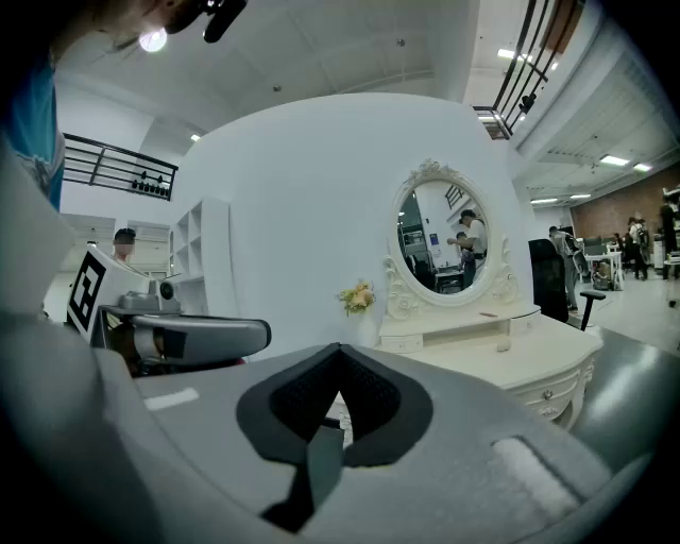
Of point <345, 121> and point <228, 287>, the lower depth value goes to point <345, 121>.
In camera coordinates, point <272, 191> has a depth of 102.5 cm.
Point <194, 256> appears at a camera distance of 104.8 cm.
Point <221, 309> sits 106.0 cm from the camera.
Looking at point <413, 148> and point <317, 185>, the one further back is point <317, 185>.
